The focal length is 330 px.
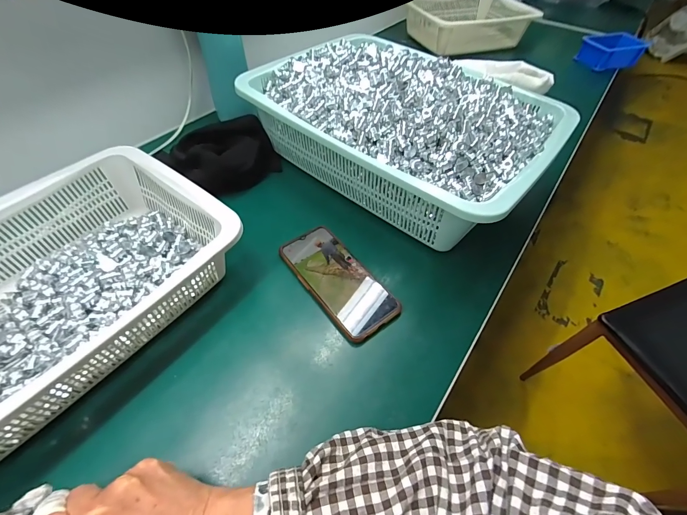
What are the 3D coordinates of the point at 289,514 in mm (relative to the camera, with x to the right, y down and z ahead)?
(-36, 173, 222)

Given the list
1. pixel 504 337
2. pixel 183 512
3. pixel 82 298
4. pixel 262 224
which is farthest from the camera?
pixel 504 337

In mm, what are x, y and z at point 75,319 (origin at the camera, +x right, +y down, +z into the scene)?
(-288, 66, 354)

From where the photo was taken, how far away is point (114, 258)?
1.296 feet

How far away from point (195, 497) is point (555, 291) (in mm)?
1794

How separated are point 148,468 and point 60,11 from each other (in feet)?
2.303

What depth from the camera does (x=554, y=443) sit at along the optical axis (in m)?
1.118

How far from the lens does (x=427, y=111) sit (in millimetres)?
412

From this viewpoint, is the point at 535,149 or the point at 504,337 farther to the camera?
the point at 504,337

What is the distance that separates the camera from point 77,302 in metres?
0.357

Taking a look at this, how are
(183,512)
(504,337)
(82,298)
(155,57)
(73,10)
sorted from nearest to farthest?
(183,512), (82,298), (73,10), (155,57), (504,337)

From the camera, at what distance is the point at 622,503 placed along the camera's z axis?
19.7 cm

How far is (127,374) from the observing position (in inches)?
13.69

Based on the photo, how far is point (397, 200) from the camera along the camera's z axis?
422mm

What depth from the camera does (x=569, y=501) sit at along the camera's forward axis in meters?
0.208

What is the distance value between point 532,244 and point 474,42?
4.049 feet

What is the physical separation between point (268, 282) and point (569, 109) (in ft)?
1.648

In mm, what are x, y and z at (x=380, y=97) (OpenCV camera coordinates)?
(50, -215, 442)

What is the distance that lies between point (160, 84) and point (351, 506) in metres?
0.833

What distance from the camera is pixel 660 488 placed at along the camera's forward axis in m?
0.942

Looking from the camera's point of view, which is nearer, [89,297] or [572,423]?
[89,297]

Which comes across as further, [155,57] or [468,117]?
[155,57]

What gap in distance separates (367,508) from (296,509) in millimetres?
50
